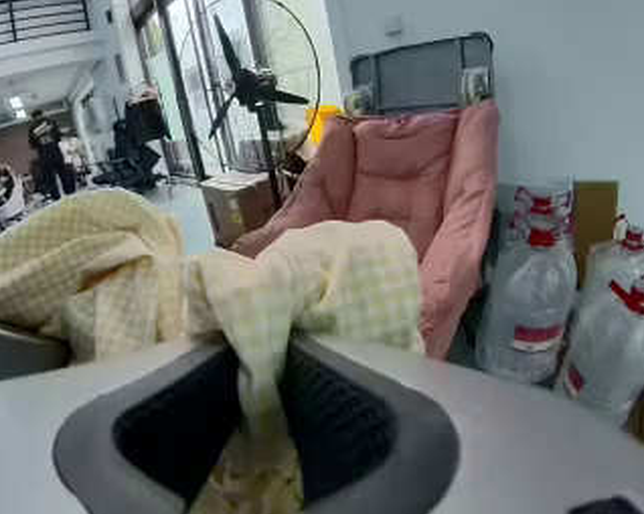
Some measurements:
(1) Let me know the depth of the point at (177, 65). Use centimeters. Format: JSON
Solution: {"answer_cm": 303.5}
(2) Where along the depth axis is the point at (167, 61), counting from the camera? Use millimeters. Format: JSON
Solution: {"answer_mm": 3210}
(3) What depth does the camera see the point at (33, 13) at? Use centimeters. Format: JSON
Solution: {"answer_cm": 263.1}
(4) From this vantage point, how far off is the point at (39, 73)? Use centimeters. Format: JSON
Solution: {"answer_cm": 339.9}
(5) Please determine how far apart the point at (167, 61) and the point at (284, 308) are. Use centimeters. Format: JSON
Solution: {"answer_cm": 454.7}
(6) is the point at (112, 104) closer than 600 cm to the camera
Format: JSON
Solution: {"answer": true}
